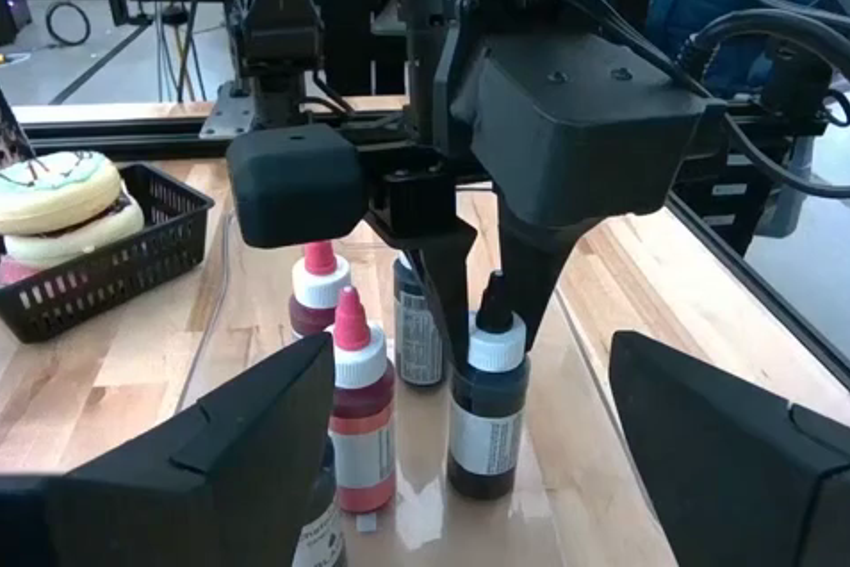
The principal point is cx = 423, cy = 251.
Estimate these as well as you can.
What would the coordinates of the bottle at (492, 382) be in the camera's reference frame (x right, y down, z forward), in inches? -> (1.1, 2.1, 9.4)
